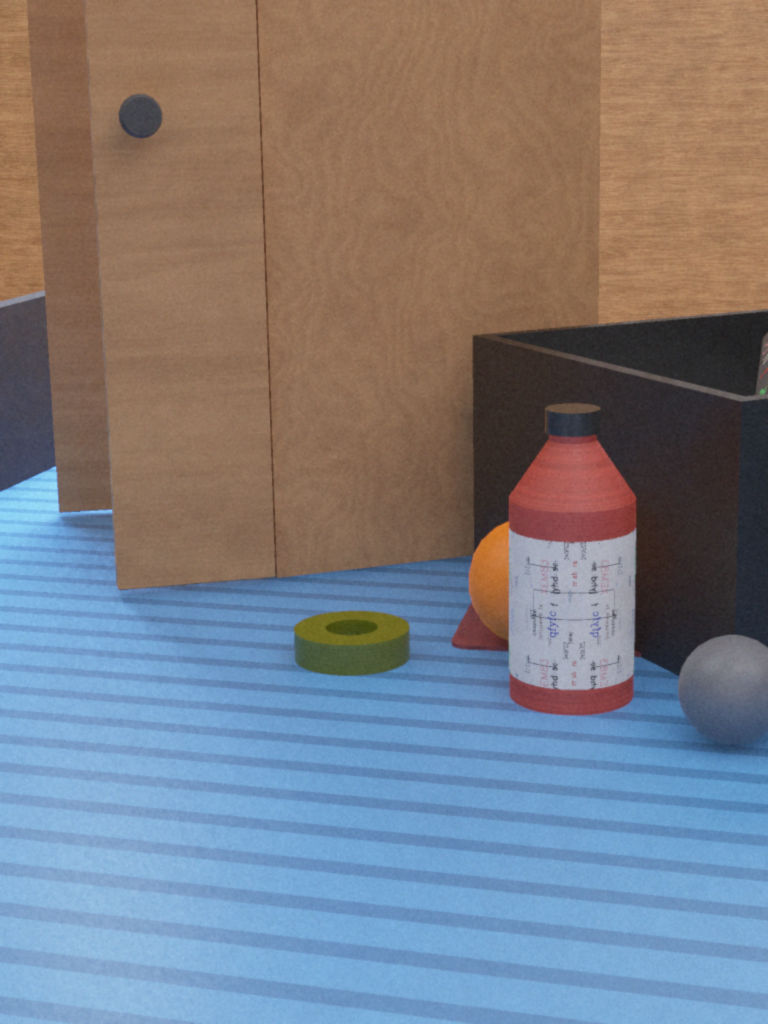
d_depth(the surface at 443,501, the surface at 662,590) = 0.24 m
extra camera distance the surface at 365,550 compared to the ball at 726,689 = 0.37 m
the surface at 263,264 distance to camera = 1.20 m
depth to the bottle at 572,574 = 0.97 m
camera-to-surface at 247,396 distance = 1.22 m
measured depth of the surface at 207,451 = 1.22 m
